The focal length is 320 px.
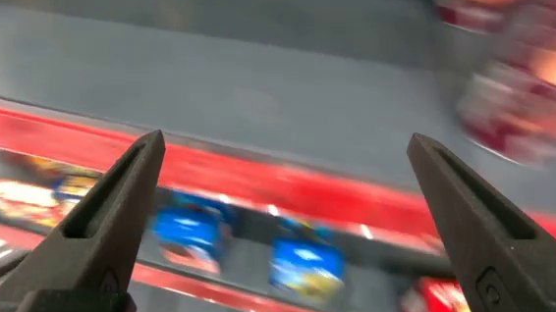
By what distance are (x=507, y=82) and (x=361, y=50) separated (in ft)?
0.537

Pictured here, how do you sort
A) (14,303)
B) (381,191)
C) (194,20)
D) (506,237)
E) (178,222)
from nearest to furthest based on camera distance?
(14,303), (506,237), (381,191), (194,20), (178,222)

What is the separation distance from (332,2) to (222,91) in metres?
0.224

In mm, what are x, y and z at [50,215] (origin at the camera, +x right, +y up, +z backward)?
(-427, -112, -586)

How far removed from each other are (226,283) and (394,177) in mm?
423

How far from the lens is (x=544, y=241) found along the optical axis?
7.8 centimetres

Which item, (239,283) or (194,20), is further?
(239,283)

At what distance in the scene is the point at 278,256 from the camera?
1.580ft

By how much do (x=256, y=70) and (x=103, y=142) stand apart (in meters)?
0.163

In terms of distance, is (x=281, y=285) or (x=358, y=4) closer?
(x=358, y=4)

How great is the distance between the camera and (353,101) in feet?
1.048

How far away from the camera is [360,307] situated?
576mm

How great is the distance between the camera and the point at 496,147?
0.899 ft

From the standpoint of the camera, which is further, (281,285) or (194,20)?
(281,285)

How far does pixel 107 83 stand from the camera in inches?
12.00

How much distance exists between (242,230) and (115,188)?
563 millimetres

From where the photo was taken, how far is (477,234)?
0.086m

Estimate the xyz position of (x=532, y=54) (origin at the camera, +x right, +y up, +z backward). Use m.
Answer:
(0.166, 0.067, -0.215)

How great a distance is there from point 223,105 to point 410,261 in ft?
1.650

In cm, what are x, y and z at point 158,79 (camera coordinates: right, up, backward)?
(-11.9, 7.5, -31.4)

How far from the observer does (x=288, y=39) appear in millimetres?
370

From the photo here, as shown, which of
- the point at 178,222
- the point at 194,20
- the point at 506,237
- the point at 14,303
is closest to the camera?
the point at 14,303

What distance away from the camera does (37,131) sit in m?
0.283
